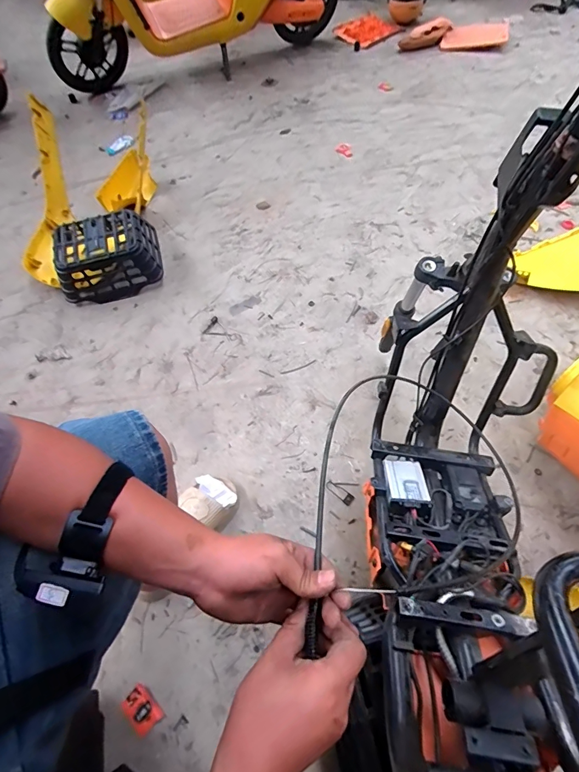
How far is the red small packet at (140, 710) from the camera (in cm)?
69.4
